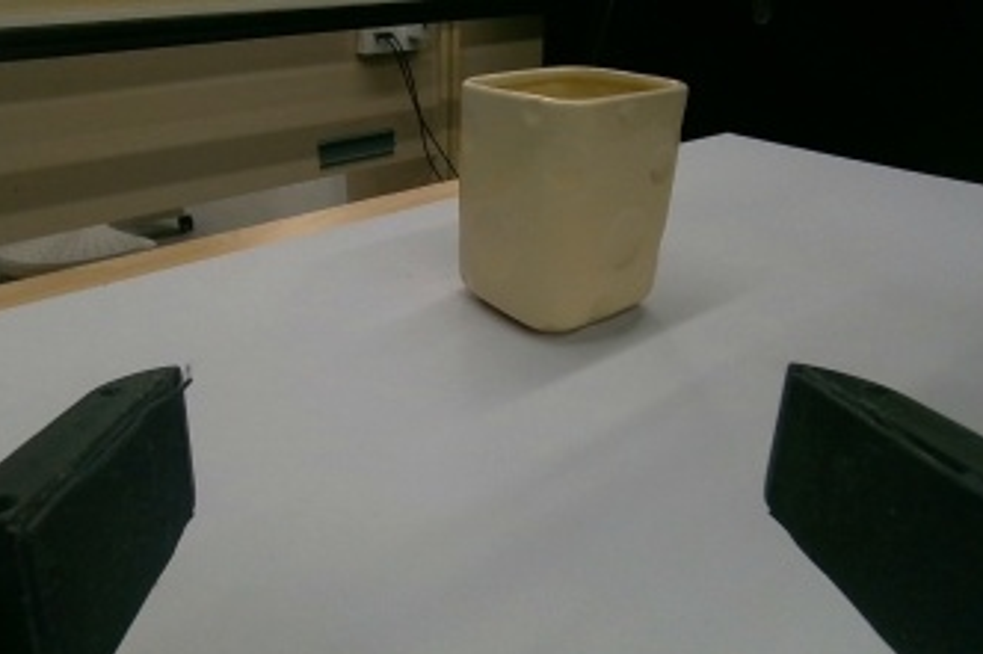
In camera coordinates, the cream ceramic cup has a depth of two hundred fifty-seven millimetres.
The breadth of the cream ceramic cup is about ninety-seven millimetres.
